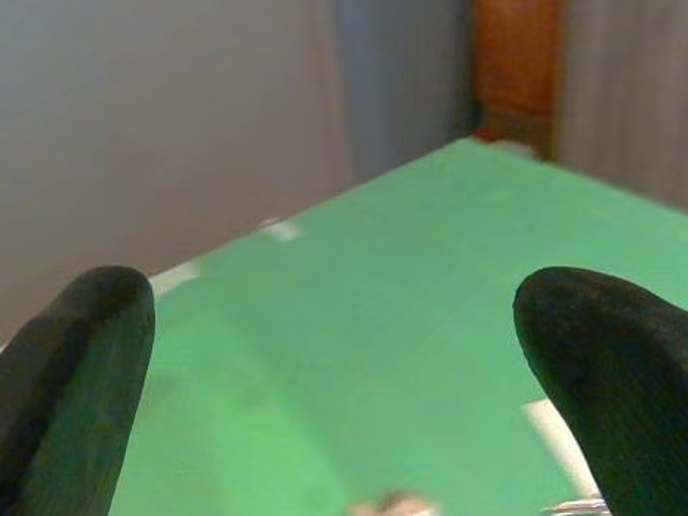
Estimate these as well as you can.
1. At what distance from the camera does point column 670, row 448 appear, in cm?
7.0 cm.
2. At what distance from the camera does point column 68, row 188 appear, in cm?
79.6 cm.
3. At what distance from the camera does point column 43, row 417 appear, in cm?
6.0 cm.
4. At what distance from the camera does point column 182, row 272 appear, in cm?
49.9 cm.
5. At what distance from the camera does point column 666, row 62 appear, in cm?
83.6 cm.
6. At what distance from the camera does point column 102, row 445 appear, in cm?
7.5 cm.
